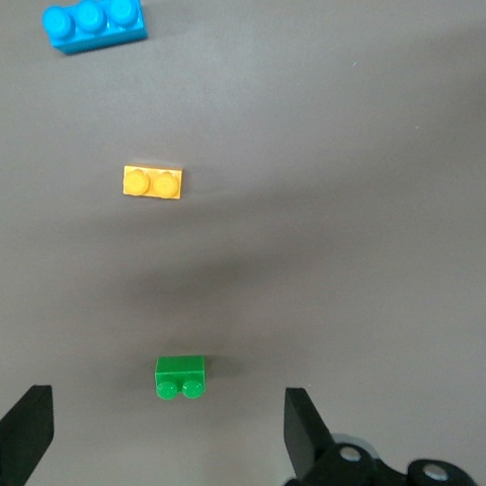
### Is the tool tip closer to the yellow block or the green two-stud brick located at (179, 374)?
the yellow block

### What's the along-axis gap between the gripper tips and the blue three-stud brick located at (92, 24), in cm?
22.6 centimetres

### Could you tell me how far to the left or right the blue three-stud brick located at (92, 24) is from the fingers, in cm?
8.7 centimetres to the left

